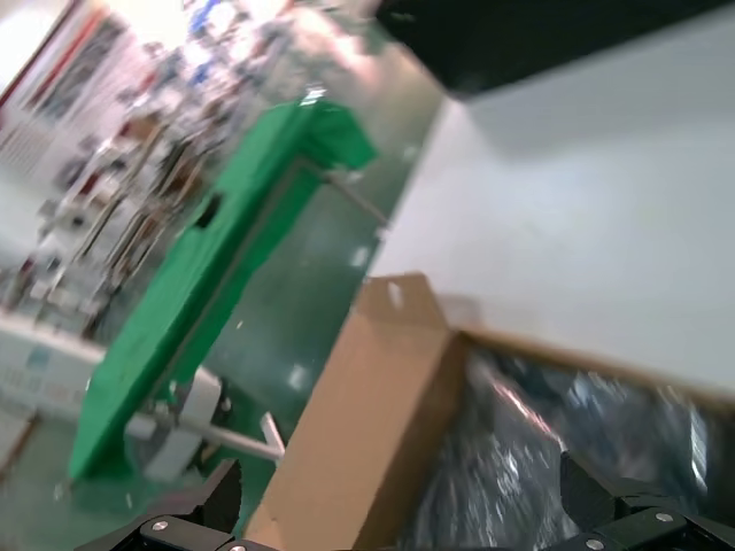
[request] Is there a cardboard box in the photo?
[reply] Yes, there is.
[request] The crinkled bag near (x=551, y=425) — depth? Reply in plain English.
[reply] Roughly 0.28 m.
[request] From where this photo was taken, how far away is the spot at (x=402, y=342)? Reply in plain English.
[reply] I'd say 0.41 m.
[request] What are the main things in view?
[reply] Cardboard box, shiny dark plastic, white surface, green-covered table, gripper fingers, background clutter
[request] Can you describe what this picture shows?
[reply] A tilted, blurry view from above a gripper shows an open cardboard box with shiny dark plastic inside, beside a white surface, with a green-covered table and a cluttered room behind.
